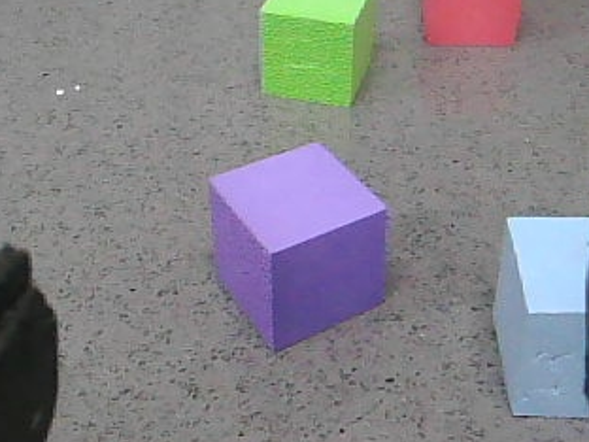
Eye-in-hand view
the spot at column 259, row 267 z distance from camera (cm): 40.3
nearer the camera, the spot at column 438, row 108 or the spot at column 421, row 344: spot at column 421, row 344
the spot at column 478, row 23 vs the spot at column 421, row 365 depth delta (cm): 20.9
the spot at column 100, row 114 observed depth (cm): 57.7
